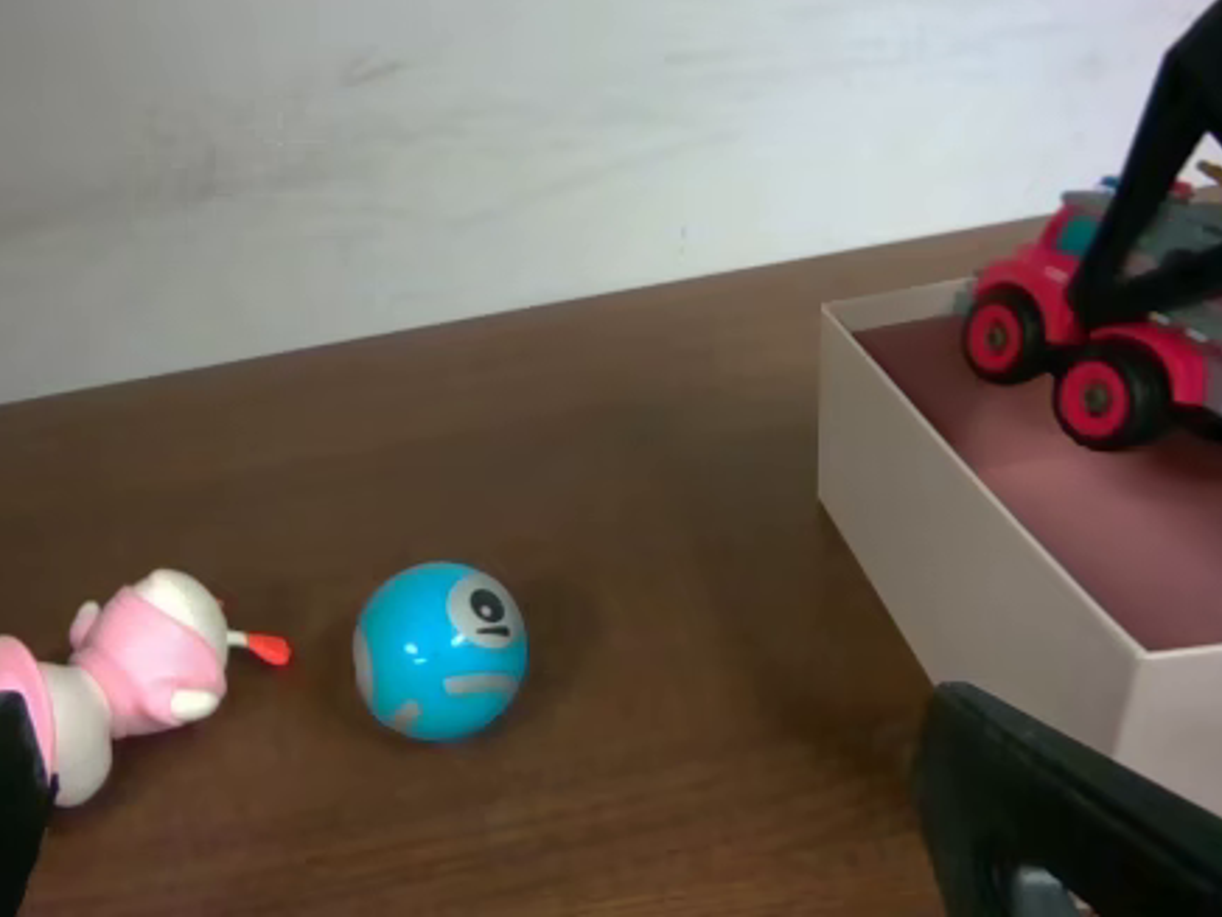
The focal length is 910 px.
Determine whether the blue ball is wider than 10 cm. Return JSON.
Answer: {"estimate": false}
Say how far the blue ball at 438,635 is from the pink toy at 138,688. Report lengths in cm. Return JSON.
Answer: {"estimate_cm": 11.5}
